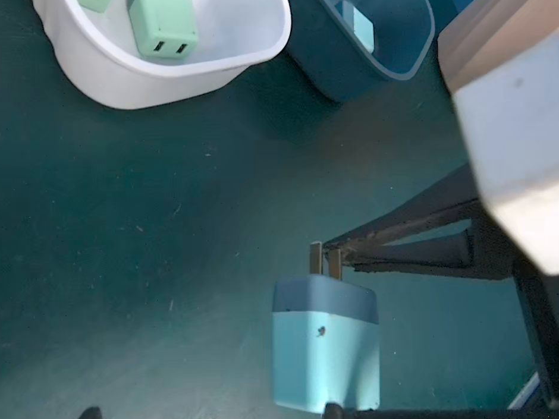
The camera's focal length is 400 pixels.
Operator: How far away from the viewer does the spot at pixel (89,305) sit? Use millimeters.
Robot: I'd estimate 203 mm.
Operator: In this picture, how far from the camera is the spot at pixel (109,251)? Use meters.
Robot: I'd say 0.215 m.
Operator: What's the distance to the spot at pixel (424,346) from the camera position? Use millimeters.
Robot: Depth: 373 mm.
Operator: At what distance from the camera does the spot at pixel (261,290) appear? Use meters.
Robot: 0.277 m, roughly.
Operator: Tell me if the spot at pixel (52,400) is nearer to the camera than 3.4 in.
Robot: No
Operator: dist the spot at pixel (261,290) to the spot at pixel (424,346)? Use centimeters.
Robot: Somewhere around 17.3 cm.
